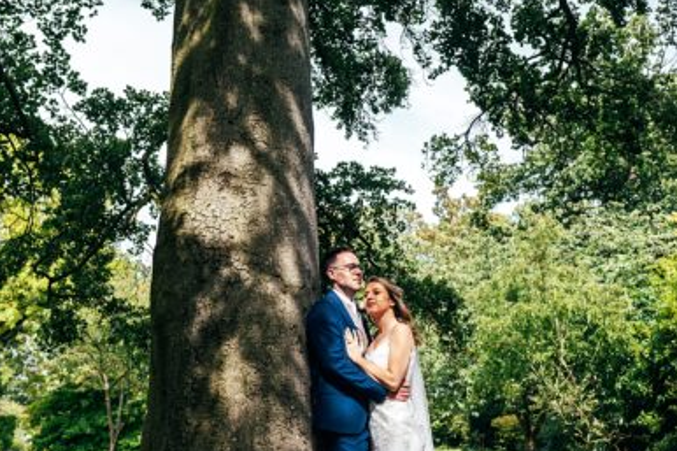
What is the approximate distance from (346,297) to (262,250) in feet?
4.13

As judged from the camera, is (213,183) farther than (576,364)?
No

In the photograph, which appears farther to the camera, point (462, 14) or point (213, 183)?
point (462, 14)

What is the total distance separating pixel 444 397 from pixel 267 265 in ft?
84.8

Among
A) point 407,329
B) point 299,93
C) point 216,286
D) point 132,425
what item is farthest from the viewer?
point 132,425

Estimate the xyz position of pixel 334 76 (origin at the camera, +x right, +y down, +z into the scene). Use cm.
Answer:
(-8, -259, 1114)

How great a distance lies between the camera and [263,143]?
346 cm

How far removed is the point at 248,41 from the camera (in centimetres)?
367

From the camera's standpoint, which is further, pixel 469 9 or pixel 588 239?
pixel 588 239

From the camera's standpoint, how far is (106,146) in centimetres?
928

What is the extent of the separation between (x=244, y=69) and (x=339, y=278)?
61.4 inches

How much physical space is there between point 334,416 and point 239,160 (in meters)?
1.43

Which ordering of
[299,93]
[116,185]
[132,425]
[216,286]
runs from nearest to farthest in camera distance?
[216,286] < [299,93] < [116,185] < [132,425]

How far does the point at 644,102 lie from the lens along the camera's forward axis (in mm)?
9661

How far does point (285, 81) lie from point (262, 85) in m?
0.16

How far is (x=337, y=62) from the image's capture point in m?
10.7

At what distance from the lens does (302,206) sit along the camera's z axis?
3507 millimetres

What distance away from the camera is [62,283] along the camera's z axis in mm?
10277

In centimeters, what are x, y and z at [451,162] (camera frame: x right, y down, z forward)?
(198, -111, 1124)

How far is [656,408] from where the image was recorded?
1440 centimetres

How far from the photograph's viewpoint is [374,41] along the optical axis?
11449 mm

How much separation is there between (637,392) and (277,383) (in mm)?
13841

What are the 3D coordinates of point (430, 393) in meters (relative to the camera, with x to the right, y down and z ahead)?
(3.95, 7.22, 27.58)
